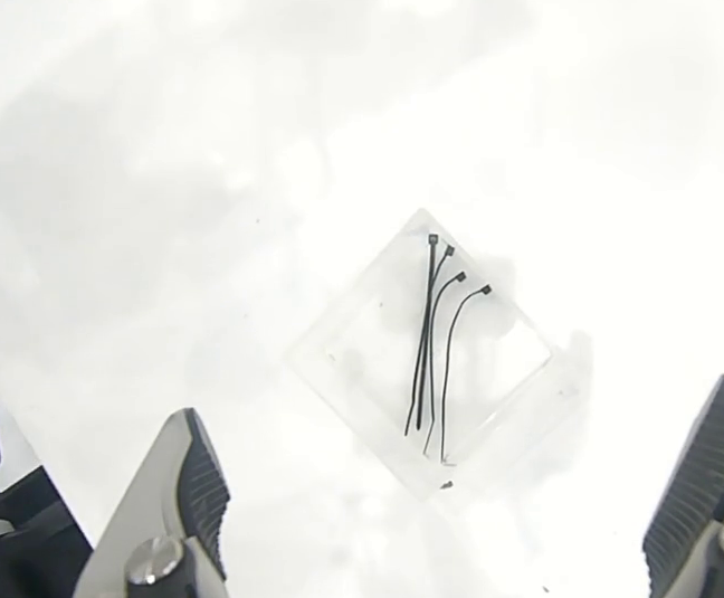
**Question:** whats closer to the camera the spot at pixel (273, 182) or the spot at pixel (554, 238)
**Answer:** spot at pixel (554, 238)

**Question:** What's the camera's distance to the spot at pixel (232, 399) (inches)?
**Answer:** 11.2

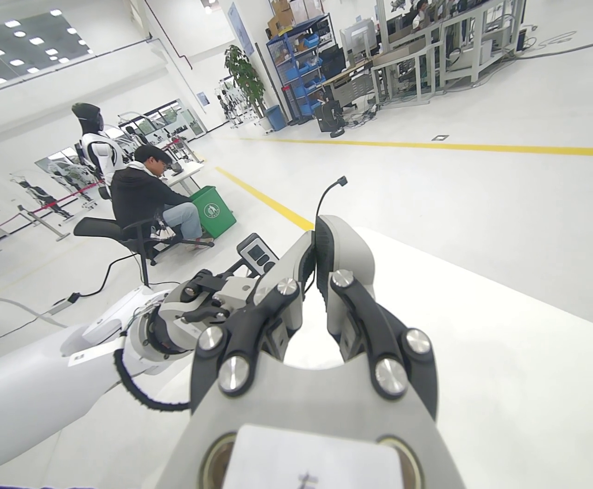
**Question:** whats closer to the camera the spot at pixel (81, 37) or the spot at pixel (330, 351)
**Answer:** spot at pixel (330, 351)

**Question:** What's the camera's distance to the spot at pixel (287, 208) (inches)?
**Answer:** 86.4

